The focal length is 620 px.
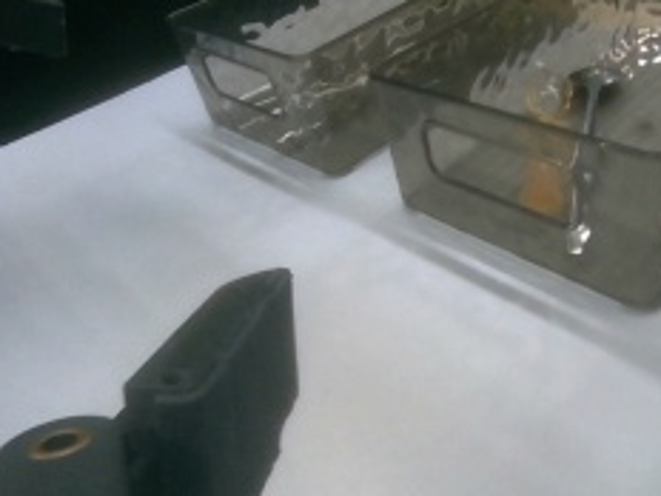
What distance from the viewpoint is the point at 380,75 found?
11.60 inches

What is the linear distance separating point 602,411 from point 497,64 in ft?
0.708

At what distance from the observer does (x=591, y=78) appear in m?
0.367

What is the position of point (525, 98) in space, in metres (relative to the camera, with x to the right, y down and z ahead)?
(0.122, -0.093, 0.374)

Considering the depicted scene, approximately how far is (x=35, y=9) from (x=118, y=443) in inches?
11.12

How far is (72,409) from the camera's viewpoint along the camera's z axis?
28.3 centimetres

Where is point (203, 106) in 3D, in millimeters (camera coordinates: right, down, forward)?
(-94, -108, 503)

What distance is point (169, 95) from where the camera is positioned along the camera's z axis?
1.771ft

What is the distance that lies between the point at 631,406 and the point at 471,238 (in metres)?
0.119

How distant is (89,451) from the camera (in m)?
0.066

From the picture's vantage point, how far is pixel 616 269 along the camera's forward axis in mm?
231

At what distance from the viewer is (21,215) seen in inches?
17.10

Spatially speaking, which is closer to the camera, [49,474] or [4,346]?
[49,474]

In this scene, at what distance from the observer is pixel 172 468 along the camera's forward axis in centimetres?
6.9

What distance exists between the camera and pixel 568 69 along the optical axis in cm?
39.4

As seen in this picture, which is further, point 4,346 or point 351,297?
point 4,346

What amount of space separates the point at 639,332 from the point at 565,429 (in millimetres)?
55

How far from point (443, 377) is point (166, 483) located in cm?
18.4

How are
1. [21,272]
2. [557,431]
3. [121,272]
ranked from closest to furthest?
1. [557,431]
2. [121,272]
3. [21,272]

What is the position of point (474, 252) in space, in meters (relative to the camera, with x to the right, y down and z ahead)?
(0.070, 0.002, 0.292)

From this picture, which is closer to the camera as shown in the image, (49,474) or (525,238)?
(49,474)

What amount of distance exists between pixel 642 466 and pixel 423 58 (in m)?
0.215

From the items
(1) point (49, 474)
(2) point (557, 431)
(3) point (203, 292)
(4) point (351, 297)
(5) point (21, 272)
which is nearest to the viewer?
(1) point (49, 474)
